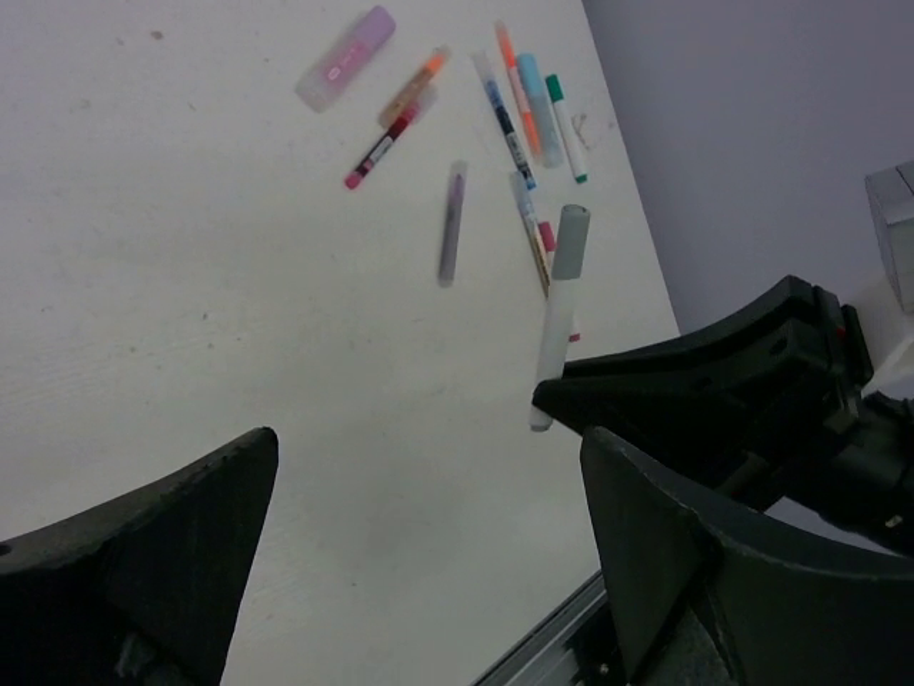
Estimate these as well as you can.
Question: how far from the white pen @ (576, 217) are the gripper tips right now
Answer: 11.6 centimetres away.

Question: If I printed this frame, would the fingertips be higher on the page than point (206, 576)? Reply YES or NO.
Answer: YES.

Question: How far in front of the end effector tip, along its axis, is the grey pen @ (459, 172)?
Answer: The grey pen @ (459, 172): 37.0 centimetres.

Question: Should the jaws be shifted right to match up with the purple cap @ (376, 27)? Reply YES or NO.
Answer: NO

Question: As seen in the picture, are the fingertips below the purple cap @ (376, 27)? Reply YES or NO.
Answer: YES.

